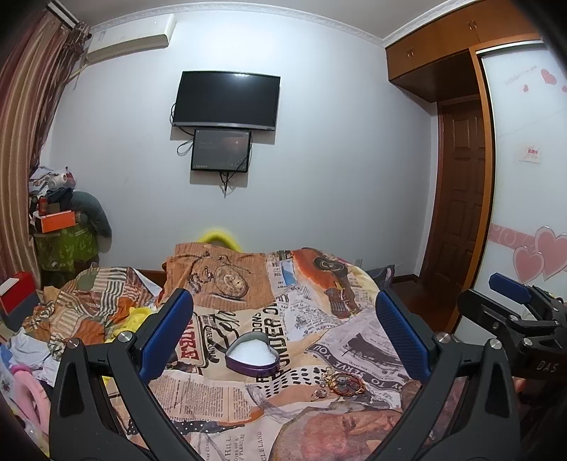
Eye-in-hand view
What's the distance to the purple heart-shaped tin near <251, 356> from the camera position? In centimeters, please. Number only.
35.8
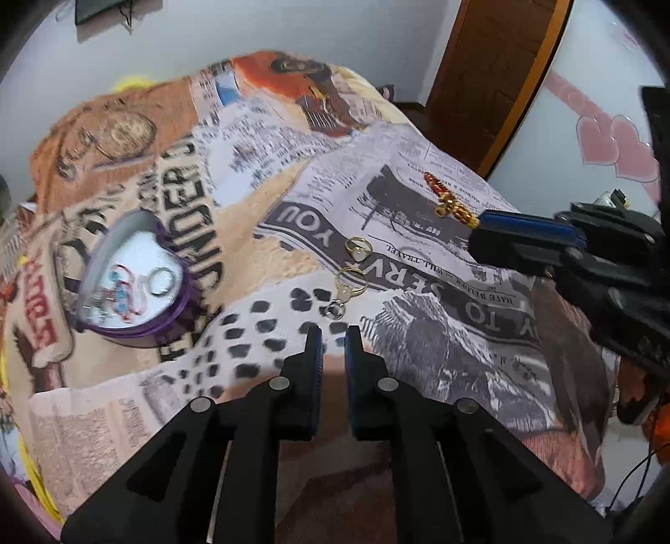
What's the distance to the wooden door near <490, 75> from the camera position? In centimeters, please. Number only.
113.4
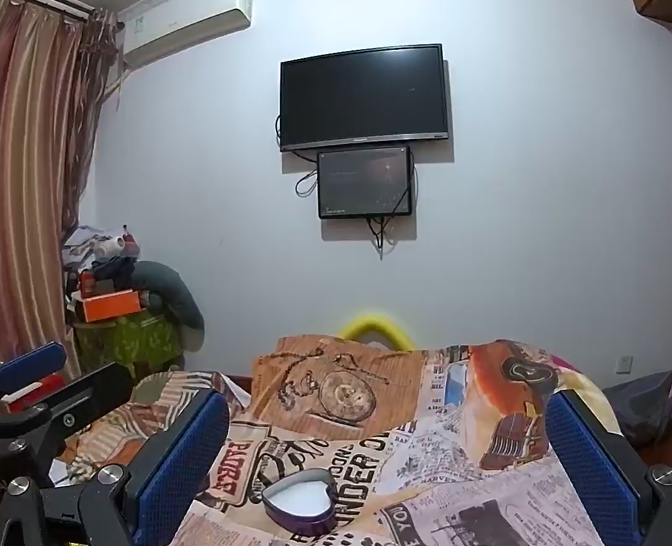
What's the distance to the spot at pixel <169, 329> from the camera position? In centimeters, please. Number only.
182.8
